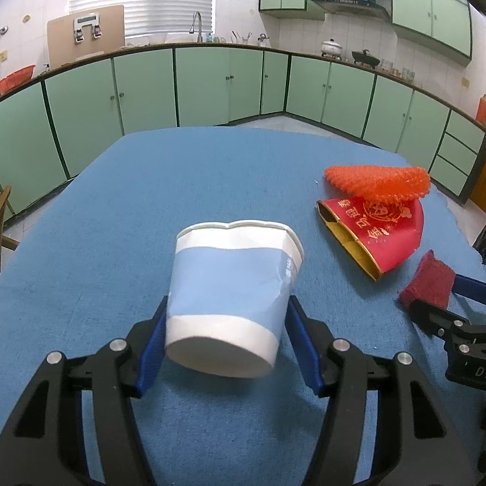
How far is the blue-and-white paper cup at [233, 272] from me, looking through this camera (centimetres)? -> 10.3
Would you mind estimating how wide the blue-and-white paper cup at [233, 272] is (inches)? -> 2.1
